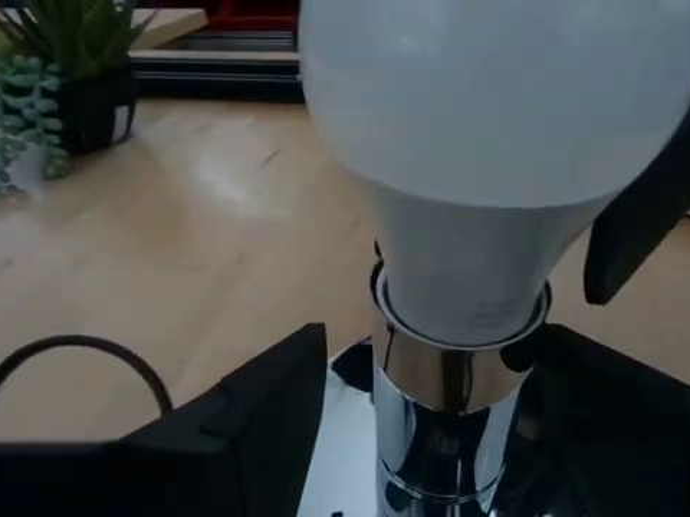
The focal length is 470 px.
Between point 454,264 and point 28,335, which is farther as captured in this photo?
point 28,335

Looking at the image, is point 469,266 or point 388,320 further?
point 388,320

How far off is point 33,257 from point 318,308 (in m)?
0.162

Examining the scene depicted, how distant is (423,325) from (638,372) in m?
0.038

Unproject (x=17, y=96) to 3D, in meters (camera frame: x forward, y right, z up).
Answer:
(0.320, -0.210, 0.104)

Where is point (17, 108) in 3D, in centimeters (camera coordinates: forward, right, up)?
(32.0, -21.0, 9.7)

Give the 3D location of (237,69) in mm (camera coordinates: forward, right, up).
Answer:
(474, -105, 188)

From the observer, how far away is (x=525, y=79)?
0.050m

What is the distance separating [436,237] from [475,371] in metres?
0.035

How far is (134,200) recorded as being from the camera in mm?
305

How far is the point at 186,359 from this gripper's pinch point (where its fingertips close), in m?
0.123

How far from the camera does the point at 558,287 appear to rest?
21.4cm

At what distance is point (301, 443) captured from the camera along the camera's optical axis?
0.286 ft

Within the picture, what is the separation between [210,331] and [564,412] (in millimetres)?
157

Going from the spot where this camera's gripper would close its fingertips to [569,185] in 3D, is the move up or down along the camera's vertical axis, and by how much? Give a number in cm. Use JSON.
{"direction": "up", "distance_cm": 2.9}

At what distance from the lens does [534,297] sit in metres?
0.079

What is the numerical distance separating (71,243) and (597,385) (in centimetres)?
27.6

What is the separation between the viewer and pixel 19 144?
326 mm

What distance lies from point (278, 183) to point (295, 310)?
0.404ft

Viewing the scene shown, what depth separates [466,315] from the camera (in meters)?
0.078

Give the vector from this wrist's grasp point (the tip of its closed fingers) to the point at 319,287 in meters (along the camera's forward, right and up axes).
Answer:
(0.117, -0.032, 0.006)

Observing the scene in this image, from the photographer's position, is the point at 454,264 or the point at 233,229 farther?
the point at 233,229

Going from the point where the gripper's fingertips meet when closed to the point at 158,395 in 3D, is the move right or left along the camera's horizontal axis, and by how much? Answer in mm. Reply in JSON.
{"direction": "left", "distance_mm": 90}

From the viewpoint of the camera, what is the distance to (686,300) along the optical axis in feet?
0.657

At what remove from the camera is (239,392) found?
73mm

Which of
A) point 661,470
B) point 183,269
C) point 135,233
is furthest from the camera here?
point 135,233

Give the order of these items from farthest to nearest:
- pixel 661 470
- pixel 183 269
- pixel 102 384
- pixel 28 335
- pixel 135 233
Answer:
pixel 135 233
pixel 183 269
pixel 28 335
pixel 102 384
pixel 661 470
